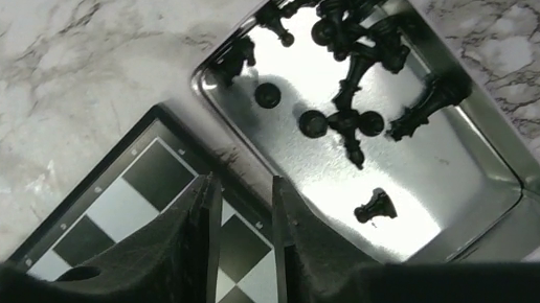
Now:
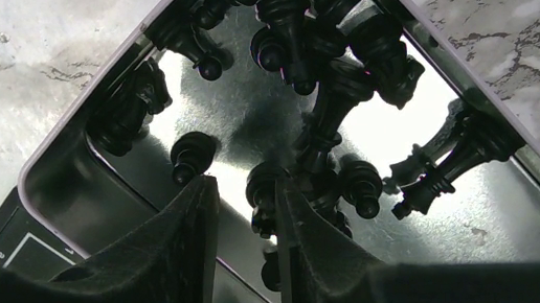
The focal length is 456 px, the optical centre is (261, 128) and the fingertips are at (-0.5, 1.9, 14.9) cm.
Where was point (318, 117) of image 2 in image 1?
[349, 71]
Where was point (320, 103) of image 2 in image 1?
[351, 63]
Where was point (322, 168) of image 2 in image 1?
[347, 106]
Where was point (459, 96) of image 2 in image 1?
[431, 71]
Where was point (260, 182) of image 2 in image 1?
[307, 114]
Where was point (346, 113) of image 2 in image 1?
[366, 69]
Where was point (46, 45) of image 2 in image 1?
[185, 22]
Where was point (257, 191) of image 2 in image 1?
[306, 120]
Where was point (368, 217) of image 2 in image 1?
[375, 136]
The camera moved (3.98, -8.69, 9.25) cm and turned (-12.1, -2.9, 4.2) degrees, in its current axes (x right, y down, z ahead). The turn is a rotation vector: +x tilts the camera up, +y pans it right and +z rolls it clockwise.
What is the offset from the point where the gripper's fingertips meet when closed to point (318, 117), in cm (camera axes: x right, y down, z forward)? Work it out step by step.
Same point in image 1: (349, 71)
Lens distortion: small
With the camera's turn undone = (349, 71) rotated by (12.1, 2.9, -4.2) degrees = (370, -40)
Parallax in y = -40 - 117 = -157 px
Pixels from centre = -40 - 128 = -168 px
Depth = (focal length * move down - pixels from centre * move ahead) / parallax = (456 * (-8.69) - (-168) * 9.25) / (-157) = (-3962.64 - (-1554)) / (-157) = -2408.64 / (-157) = 15.3 cm
Right of the camera = (x - centre x) * depth / focal length = (318 - 261) * 15.3 / 456 = 1.9 cm
Down from the camera = (y - centre y) * depth / focal length = (117 - 128) * 15.3 / 456 = -0.4 cm
From the fingertips = (right, down, depth) - fingertips = (1.9, -0.4, 15.3) - (-0.5, 1.9, 14.9) = (2.4, -2.3, 0.4) cm
Between the fingers? no
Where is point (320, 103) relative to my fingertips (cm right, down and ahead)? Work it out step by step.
Same point in image 1: (351, 63)
Lens distortion: small
With the camera's turn undone = (351, 63) rotated by (12.1, 2.9, -4.2) degrees = (372, -49)
Parallax in y = -49 - 103 = -152 px
Pixels from centre = -49 - 128 = -177 px
Depth = (focal length * move down - pixels from centre * move ahead) / parallax = (456 * (-8.69) - (-177) * 9.25) / (-152) = (-3962.64 - (-1637.25)) / (-152) = -2325.39 / (-152) = 15.3 cm
Right of the camera = (x - centre x) * depth / focal length = (320 - 261) * 15.3 / 456 = 2.0 cm
Down from the camera = (y - centre y) * depth / focal length = (103 - 128) * 15.3 / 456 = -0.8 cm
From the fingertips = (right, down, depth) - fingertips = (2.0, -0.8, 15.3) - (-0.5, 1.9, 14.9) = (2.5, -2.7, 0.4) cm
Between the fingers? no
